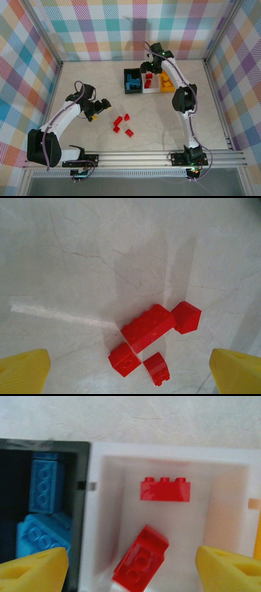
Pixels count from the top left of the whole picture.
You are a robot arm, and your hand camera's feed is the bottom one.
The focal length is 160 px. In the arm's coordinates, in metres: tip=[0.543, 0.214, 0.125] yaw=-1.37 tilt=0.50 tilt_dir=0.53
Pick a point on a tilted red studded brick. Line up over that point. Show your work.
Tilted red studded brick: at (140, 559)
Where the gripper would land: (144, 527)
Gap right in the picture: about -0.001 m
Gap up in the picture: about -0.025 m
Picture right, in the arm's axes = (cos(yaw), sin(yaw)) = (cos(-1.37), sin(-1.37)) = (0.199, -0.980)
Picture up, in the arm's axes = (-sin(yaw), cos(yaw)) = (0.980, 0.199)
Move = gap right * picture right + gap up * picture up = -0.001 * (0.199, -0.980) + (-0.025) * (0.980, 0.199) = (-0.025, -0.004) m
Goal = tip + move = (0.543, 0.214) + (-0.025, -0.004) = (0.518, 0.210) m
Length of the move = sqrt((-0.025)^2 + (-0.004)^2) = 0.025 m
Already lined up (within 0.02 m)? 0.025 >= 0.02, so no
